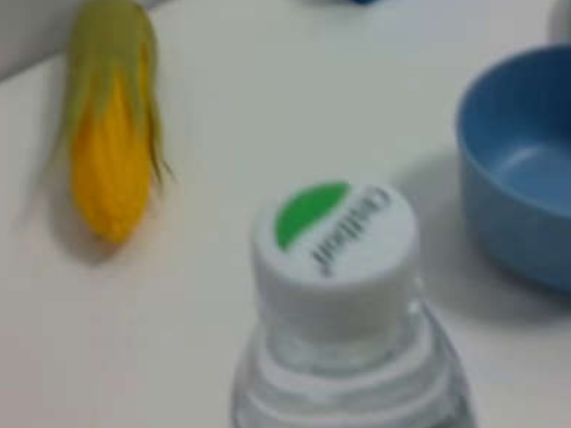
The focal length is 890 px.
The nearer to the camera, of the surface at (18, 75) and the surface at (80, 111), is the surface at (80, 111).
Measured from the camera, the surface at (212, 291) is 0.379 meters away.
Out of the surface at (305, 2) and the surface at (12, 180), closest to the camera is the surface at (12, 180).
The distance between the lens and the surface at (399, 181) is 0.415 meters.
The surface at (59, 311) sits 0.380 meters from the camera.
